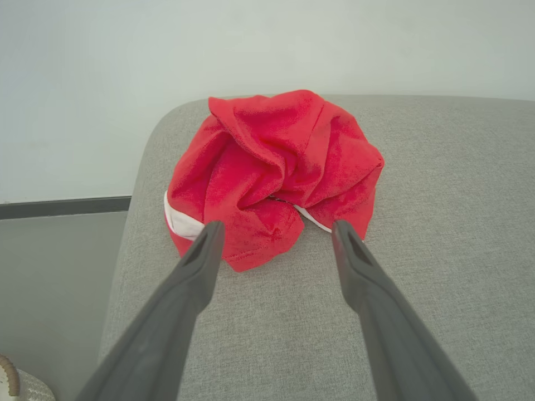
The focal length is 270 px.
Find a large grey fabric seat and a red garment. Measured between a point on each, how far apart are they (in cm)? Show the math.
Large grey fabric seat: at (504, 241), depth ≈ 21.5 cm
Red garment: at (281, 155), depth ≈ 16.2 cm
Gap across the image ≈ 18.6 cm
Depth gap = 21.5 - 16.2 = 5.3 cm
Total distance = √(gap across the image² + depth gap²) = √(18.6² + 5.3²) = 19.3 cm
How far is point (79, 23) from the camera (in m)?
0.343
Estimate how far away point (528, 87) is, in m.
0.484
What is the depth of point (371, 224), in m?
0.219
